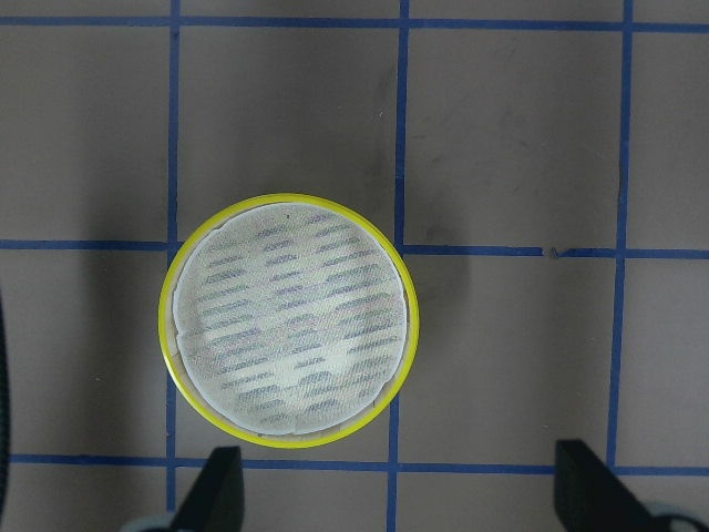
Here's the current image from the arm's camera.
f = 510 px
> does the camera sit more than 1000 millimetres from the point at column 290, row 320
nope
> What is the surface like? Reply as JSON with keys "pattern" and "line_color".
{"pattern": "square grid", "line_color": "blue"}
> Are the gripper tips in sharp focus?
No, they're blurry
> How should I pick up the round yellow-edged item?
Grip its rim and keep it level
